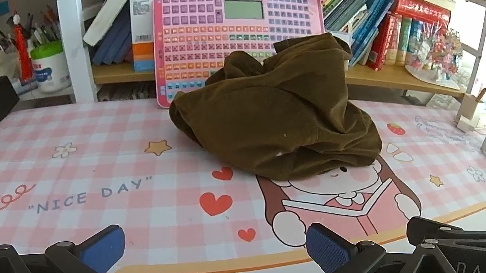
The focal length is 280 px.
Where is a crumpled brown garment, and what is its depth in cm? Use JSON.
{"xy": [278, 118], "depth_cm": 27.7}
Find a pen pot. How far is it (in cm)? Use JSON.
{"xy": [49, 65], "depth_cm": 48.2}
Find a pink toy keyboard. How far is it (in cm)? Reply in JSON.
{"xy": [234, 27], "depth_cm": 43.7}
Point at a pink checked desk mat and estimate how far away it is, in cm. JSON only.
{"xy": [73, 169], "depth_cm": 32.6}
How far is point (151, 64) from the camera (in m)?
0.474
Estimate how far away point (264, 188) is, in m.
0.305
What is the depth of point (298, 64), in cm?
25.5
